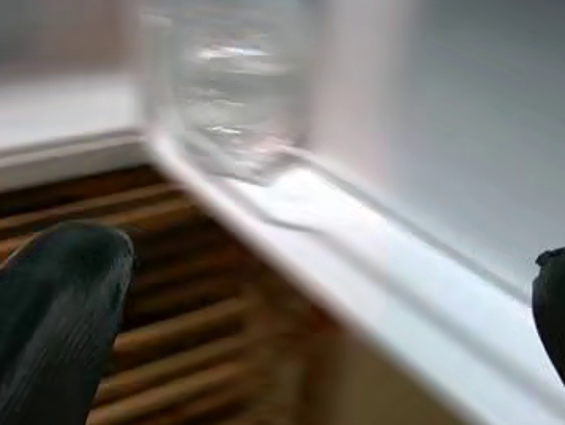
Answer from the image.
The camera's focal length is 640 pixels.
| nearest to cam (the surface at [168, 90]|the surface at [81, 277]) | The surface at [81, 277]. |
| the surface at [366, 33] to the surface at [168, 90] straight line | 13.0 centimeters. |
| camera-to-surface at [366, 33] distance | 33.6 centimeters. |
| the surface at [291, 5] rearward offset from the surface at [371, 312] | 7.4 centimeters. |
